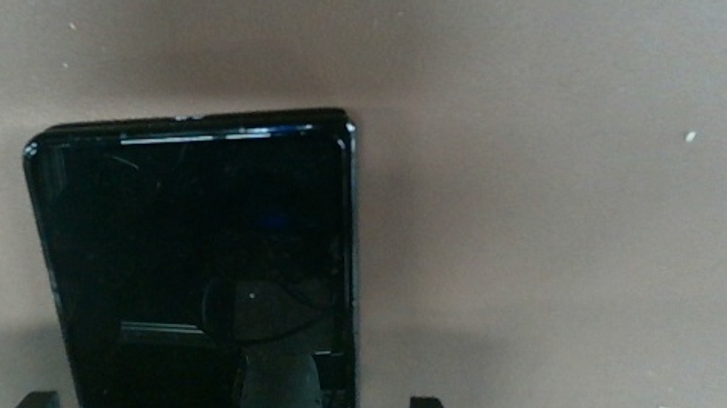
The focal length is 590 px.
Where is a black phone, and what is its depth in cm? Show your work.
Pixel: (195, 231)
Opposite edges: (65, 336), (354, 333)
Size in pixels = sqrt((354 - 65)**2 + (336 - 333)**2) = 289 px
True size ~ 6.9 cm
Distance = focal length * true size / size in pixels = 590 * 6.9 / 289 = 14.1 cm
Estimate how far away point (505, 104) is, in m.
0.128
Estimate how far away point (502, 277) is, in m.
0.145
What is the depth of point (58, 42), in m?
0.124
